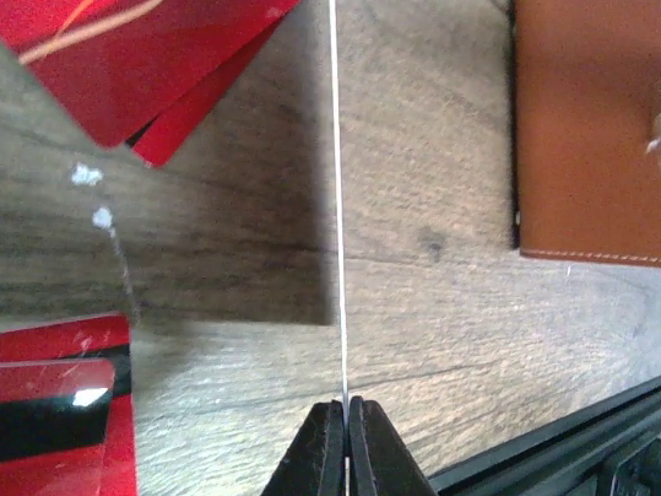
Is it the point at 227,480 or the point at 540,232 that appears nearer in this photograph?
the point at 227,480

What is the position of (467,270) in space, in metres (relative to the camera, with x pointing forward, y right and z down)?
(0.182, 0.052, 0.009)

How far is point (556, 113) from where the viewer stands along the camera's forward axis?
17.2 cm

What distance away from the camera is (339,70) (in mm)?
128

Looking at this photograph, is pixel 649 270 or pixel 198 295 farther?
pixel 649 270

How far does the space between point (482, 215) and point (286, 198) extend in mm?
94

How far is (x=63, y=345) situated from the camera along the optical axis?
90 mm

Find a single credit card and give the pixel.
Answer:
(339, 203)

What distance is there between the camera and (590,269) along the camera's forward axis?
0.271 meters

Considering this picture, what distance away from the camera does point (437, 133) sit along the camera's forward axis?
0.523 feet

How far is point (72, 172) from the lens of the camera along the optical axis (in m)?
0.088

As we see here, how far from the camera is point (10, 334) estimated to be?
0.276ft

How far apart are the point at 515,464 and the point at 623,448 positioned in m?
0.158

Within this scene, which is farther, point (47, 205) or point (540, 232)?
point (540, 232)

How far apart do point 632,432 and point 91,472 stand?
401mm

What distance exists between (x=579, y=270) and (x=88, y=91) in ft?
0.829

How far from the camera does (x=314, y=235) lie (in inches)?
5.05

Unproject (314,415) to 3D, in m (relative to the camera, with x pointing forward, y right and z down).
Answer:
(0.083, -0.003, 0.029)
